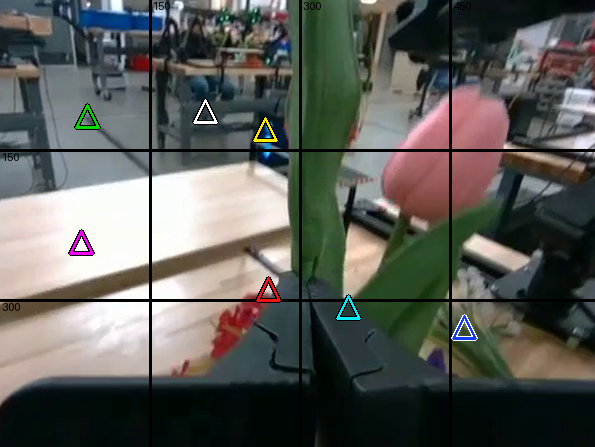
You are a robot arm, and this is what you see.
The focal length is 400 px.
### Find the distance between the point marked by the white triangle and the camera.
I'd estimate 3482 millimeters.

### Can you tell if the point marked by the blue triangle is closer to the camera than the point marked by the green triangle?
yes

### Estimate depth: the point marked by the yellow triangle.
Its depth is about 3713 millimeters.

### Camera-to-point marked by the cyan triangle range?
86 millimeters or so.

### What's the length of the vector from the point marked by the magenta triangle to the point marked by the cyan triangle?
Somewhere around 333 millimeters.

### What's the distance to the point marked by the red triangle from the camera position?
The camera is 569 millimeters from the point marked by the red triangle.

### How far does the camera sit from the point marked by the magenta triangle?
It's 348 millimeters away.

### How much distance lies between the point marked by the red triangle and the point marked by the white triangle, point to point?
I get 3201 millimeters.

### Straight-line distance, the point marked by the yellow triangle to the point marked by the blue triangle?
3391 millimeters or so.

